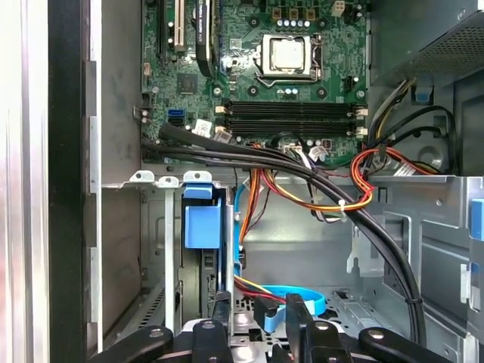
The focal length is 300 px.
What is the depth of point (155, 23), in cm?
32.0
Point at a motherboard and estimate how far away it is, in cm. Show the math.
Location: (262, 72)
Edge pixels: (142, 82), (365, 82)
Span in the image = 365 − 142 = 223 px
Actual span ≈ 24.5 cm
Depth = focal length × actual span / span in the image = 300 × 24.5 / 223 = 33.0 cm
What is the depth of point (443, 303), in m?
0.206
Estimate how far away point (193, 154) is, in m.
0.258
